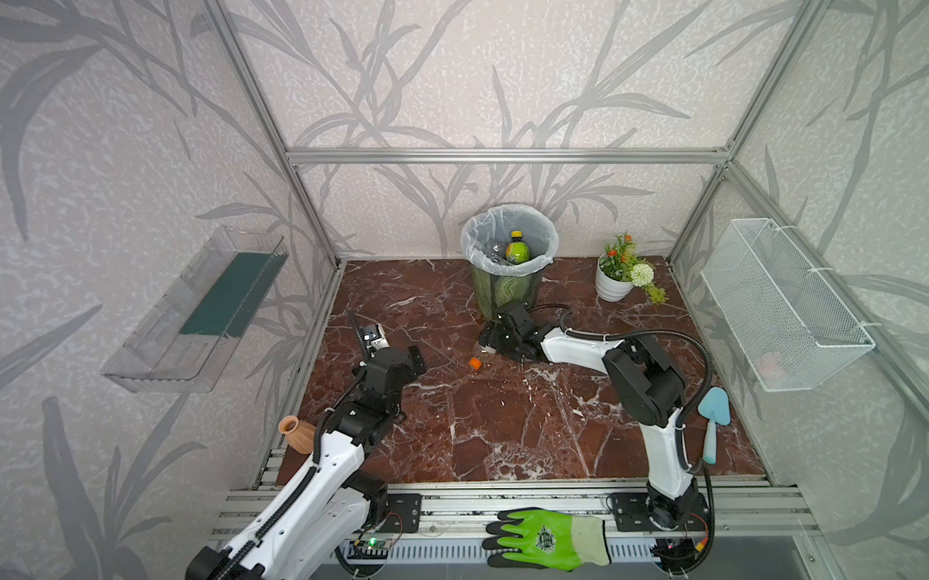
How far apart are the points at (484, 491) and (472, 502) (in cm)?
3.3
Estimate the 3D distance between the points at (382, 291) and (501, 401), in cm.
52.5
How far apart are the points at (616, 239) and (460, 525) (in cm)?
82.9
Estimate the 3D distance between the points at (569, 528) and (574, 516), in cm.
2.3
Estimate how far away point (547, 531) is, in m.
0.718
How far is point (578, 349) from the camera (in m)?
0.634
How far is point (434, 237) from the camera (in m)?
1.209
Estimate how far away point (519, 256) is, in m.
1.002
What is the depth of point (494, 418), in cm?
88.5
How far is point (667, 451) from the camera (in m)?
0.586
